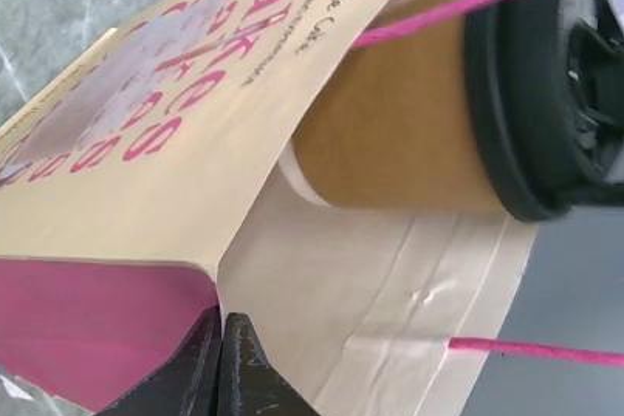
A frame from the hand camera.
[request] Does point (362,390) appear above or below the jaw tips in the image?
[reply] Below.
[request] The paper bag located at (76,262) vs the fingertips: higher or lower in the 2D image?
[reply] Higher.
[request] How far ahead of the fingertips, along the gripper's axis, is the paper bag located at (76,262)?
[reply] 1.5cm.
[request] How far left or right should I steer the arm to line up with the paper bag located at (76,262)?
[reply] 3.9cm left.
